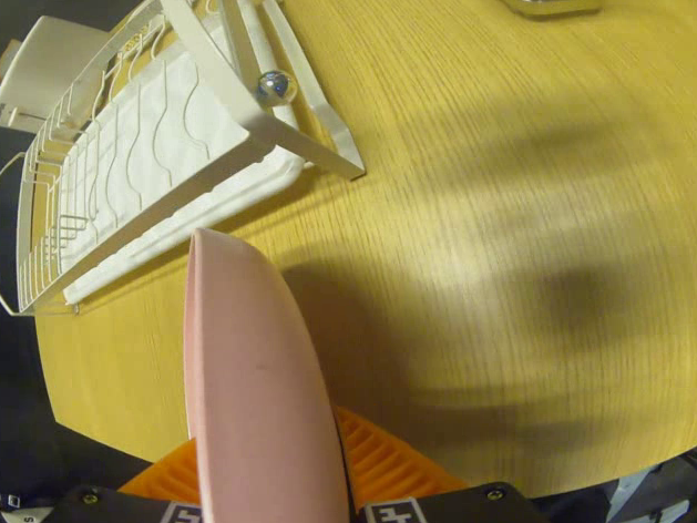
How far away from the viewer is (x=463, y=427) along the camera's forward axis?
172mm

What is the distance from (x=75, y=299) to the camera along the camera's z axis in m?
0.336

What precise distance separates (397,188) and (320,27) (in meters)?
0.167

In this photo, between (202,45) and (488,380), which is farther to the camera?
(488,380)

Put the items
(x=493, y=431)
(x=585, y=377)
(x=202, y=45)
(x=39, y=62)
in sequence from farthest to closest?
(x=39, y=62) > (x=493, y=431) > (x=585, y=377) > (x=202, y=45)

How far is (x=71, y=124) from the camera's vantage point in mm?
354

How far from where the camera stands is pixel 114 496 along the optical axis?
0.180 ft

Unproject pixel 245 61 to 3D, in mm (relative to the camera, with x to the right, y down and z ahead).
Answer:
(-40, -98, 128)

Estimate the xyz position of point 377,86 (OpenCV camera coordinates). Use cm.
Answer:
(2.2, -12.5, 20.3)

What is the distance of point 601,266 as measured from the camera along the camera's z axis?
143mm

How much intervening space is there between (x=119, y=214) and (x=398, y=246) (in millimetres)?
281

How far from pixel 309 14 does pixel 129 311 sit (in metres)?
0.348

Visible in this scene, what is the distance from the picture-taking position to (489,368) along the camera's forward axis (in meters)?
0.168

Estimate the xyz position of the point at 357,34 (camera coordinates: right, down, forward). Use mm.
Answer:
(13, -183, 209)

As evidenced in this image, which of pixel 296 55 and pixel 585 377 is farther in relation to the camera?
pixel 296 55

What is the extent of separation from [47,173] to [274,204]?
426 mm

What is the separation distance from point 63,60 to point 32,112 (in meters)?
0.096

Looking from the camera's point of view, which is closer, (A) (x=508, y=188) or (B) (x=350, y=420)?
(B) (x=350, y=420)

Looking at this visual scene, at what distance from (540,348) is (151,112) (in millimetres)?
388

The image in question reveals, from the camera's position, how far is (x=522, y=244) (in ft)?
0.538

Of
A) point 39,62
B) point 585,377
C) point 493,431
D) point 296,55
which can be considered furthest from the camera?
point 39,62

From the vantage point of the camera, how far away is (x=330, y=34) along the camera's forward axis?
21.9cm

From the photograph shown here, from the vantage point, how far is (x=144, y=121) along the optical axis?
29.9 centimetres
